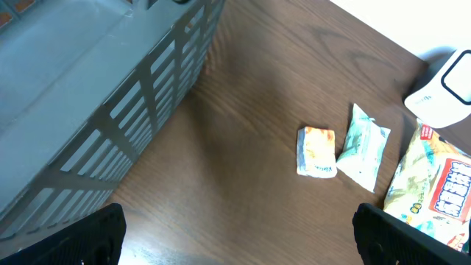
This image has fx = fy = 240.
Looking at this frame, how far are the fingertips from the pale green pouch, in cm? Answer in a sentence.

Right now, the pale green pouch is 32.6 cm from the gripper tips.

